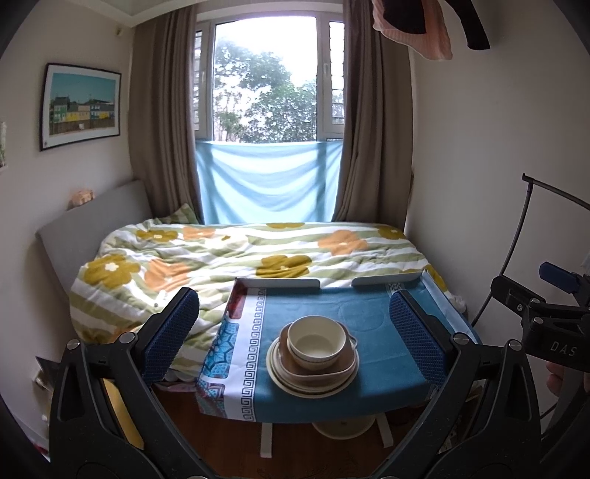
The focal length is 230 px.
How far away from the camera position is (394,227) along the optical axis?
1.655 m

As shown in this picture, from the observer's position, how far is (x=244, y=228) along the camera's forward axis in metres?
1.471

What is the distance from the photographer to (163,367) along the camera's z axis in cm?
7.2

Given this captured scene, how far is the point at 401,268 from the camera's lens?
3.624 ft

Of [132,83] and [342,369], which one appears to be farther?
[132,83]

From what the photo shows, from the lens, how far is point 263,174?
5.705 ft

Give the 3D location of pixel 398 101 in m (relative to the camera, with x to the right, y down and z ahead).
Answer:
(0.742, -0.895, 1.342)

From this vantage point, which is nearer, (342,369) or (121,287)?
(342,369)

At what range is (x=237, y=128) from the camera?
1.632 metres

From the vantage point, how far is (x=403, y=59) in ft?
3.911

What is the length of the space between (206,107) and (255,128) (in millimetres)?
450

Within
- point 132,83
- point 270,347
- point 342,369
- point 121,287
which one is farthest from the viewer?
point 132,83

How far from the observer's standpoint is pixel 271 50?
1.405 meters

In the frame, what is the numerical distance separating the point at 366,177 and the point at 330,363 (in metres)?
1.433

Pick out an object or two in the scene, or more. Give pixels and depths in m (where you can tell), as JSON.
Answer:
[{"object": "flowered quilt", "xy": [221, 258], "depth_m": 1.200}, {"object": "blue cloth", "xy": [372, 324], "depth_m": 0.546}, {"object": "brown squarish dish", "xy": [313, 370], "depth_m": 0.363}, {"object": "white rail", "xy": [277, 282], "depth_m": 0.693}, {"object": "black curved stand", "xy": [519, 228]}, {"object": "cream bowl", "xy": [316, 341], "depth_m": 0.435}]

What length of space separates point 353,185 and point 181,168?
1314 mm

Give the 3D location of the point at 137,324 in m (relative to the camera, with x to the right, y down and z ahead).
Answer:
(-0.640, 0.398, 0.692)

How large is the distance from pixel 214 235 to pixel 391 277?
3.594ft
